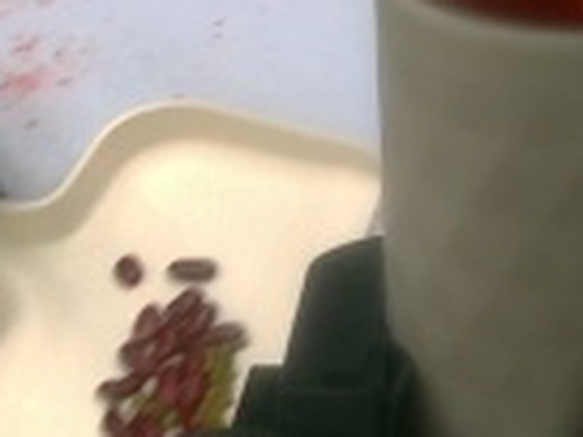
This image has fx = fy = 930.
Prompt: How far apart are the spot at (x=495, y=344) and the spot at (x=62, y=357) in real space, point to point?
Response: 25.8 cm

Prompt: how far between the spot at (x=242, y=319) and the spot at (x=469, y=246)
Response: 25.6 cm

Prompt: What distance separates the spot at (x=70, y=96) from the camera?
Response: 42.7 cm

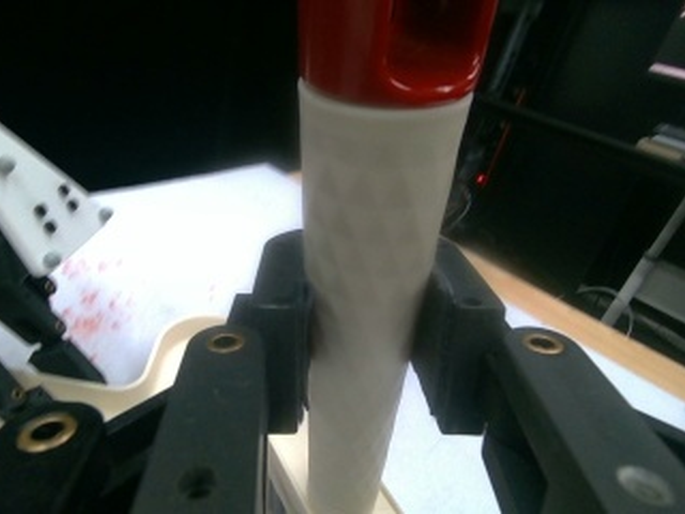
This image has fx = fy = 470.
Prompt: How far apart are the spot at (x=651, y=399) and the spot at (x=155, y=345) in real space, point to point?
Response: 38.0 cm

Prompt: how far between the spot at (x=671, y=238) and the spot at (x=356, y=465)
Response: 159.7 cm

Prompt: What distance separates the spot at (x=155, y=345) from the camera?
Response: 27.9 cm

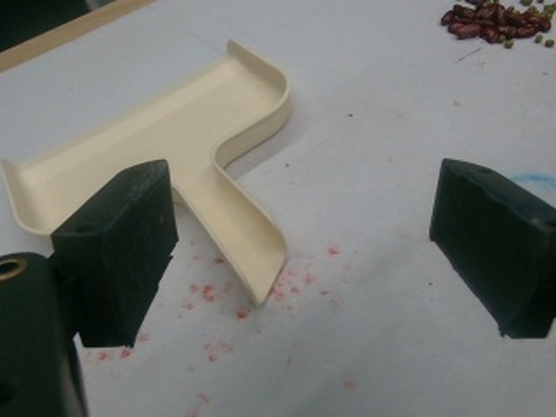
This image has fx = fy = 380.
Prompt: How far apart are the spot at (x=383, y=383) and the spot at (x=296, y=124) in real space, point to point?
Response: 15.2 cm

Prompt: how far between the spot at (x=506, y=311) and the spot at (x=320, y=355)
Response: 8.3 cm

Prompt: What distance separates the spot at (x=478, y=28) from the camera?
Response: 25.9 cm

